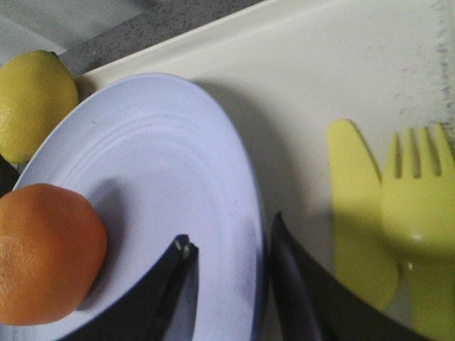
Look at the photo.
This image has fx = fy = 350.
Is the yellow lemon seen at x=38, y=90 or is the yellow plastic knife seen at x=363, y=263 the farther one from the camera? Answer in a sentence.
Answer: The yellow lemon is the farther one.
